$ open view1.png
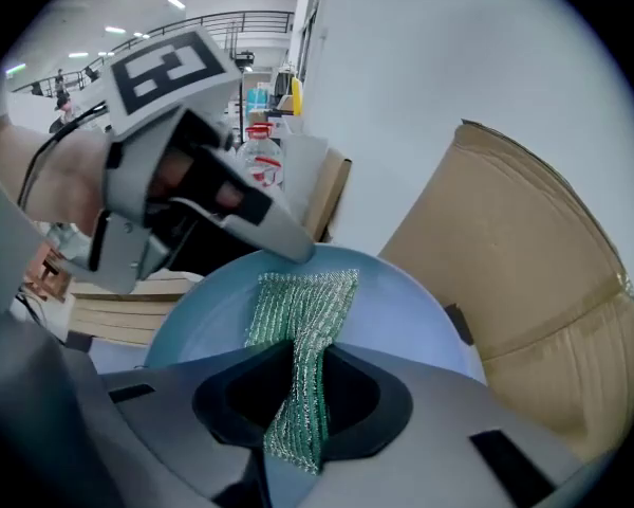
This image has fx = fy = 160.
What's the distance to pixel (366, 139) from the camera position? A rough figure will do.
452 millimeters
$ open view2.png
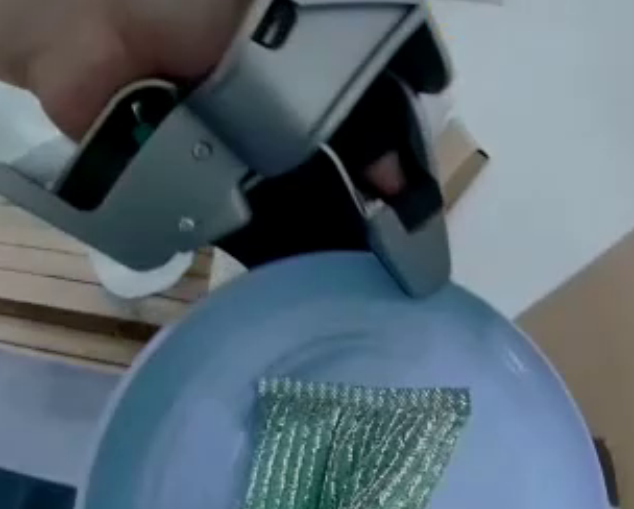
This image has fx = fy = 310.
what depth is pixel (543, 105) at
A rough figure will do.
492 millimeters
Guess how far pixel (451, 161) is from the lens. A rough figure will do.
671 millimeters
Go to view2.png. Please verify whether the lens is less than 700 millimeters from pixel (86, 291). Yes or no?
No
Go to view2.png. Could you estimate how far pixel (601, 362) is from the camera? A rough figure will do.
234 millimeters
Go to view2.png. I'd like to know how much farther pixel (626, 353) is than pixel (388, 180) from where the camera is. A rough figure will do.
99 millimeters
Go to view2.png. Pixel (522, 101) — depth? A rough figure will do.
557 millimeters
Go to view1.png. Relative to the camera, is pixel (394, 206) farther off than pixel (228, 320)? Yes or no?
Yes
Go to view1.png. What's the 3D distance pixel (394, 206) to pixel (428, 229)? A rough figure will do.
119 millimeters
